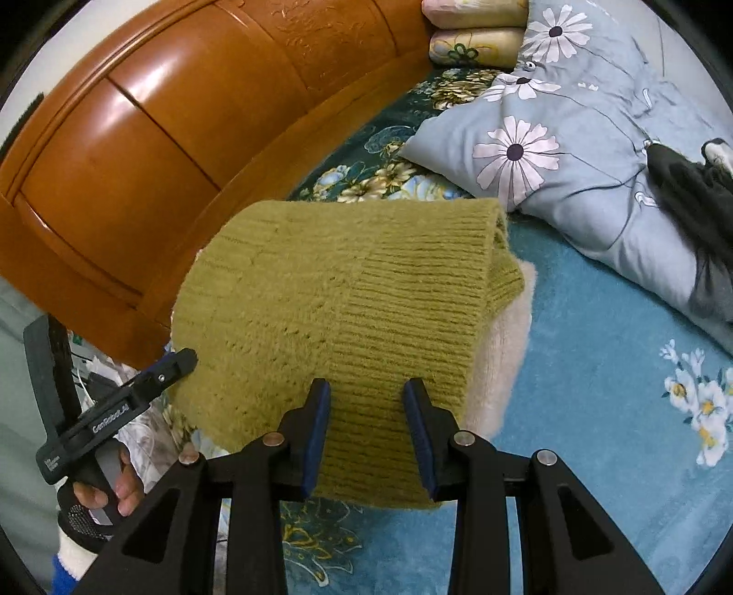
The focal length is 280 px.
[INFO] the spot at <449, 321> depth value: 11.4 cm
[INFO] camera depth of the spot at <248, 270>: 20.4 cm
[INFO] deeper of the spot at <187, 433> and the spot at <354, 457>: The spot at <187, 433>
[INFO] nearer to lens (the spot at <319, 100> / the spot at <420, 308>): The spot at <420, 308>
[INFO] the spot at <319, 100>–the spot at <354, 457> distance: 69.1 cm
